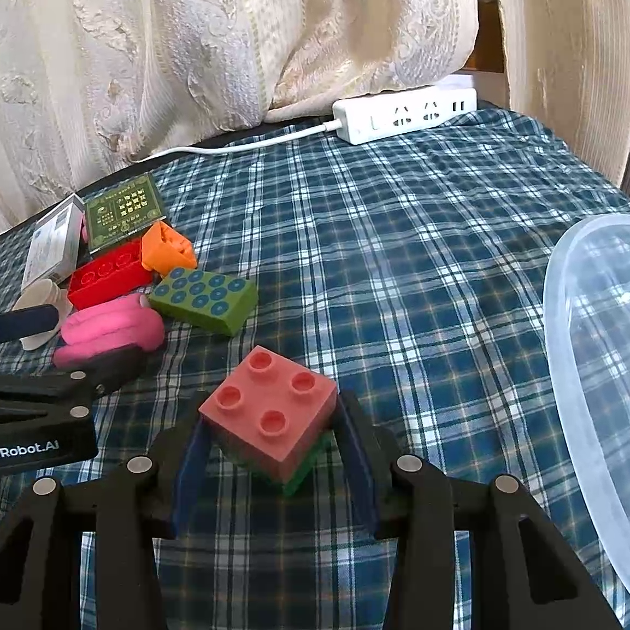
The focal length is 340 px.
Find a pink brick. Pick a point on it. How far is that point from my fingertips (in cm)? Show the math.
Where the fingertips would meet: pixel (280, 405), depth: about 12.9 cm
Pink brick: pixel (274, 407), depth: about 10.0 cm
Ahead = object depth - fingertip depth = 10.0 - 12.9 = -2.9 cm
Right of the fingertips: about -0.2 cm
Down from the fingertips: about -0.8 cm
Distance = sqrt(ahead^2 + right^2 + down^2) = sqrt((-2.9)^2 + (-0.2)^2 + (-0.8)^2) = 3.0 cm
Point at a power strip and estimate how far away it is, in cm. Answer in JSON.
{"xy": [380, 116], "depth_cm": 28.9}
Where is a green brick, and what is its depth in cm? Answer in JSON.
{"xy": [210, 301], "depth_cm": 17.5}
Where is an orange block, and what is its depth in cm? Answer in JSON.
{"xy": [167, 249], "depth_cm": 19.9}
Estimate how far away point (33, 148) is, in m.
0.373
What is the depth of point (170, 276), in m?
0.198
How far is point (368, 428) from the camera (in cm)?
9.2
